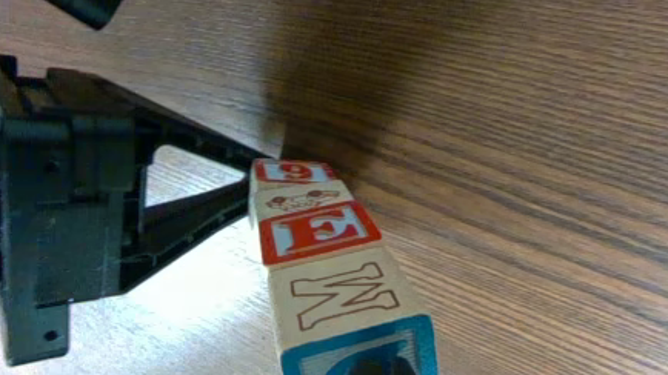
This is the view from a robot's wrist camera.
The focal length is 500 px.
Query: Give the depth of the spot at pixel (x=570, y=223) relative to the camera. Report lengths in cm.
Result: About 16cm from the camera.
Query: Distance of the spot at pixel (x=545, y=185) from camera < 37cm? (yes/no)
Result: Yes.
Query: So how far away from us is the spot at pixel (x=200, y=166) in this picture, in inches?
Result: Roughly 10in.
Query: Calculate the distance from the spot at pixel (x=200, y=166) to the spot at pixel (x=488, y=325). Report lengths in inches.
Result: roughly 6in
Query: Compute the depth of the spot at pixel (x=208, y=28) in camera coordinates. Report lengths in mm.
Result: Maybe 229mm.
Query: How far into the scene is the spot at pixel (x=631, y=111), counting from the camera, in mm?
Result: Looks like 140mm.
